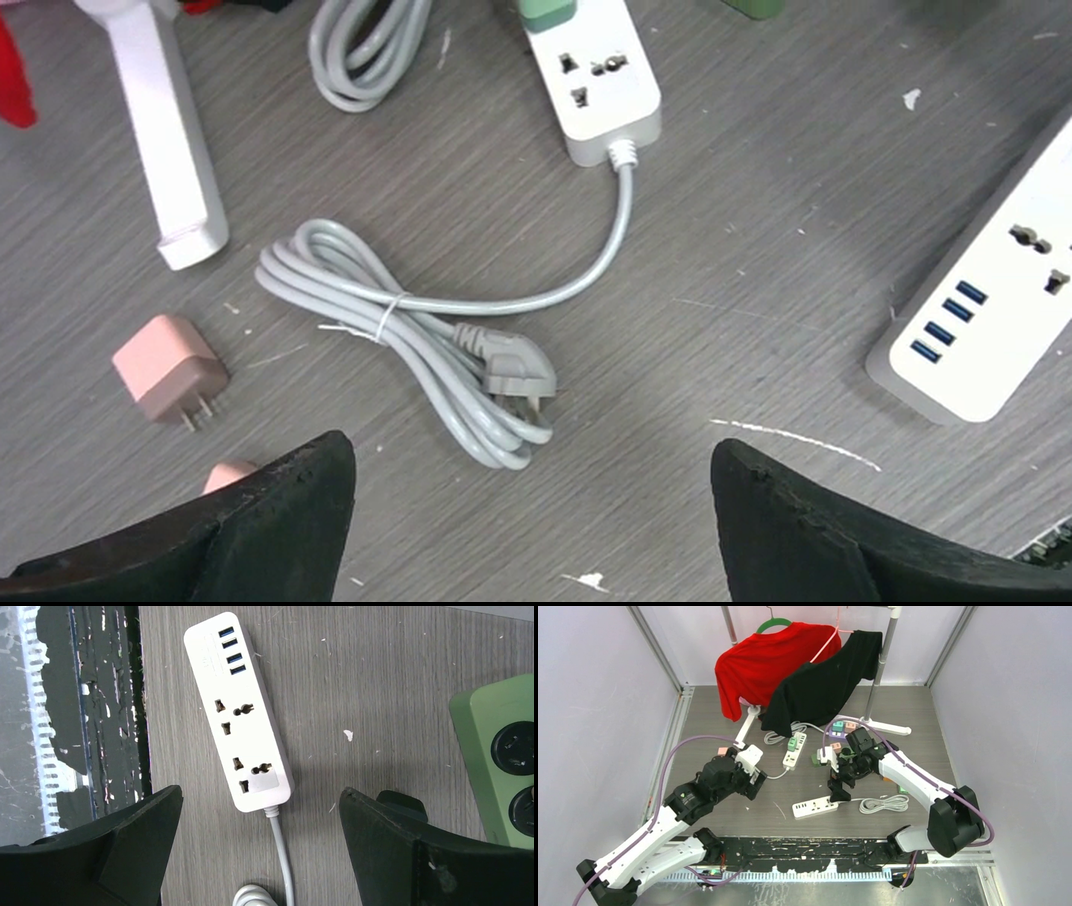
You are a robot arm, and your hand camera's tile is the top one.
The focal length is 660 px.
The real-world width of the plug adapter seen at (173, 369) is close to 1.8 in.
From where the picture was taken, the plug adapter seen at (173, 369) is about 13.3 in away.
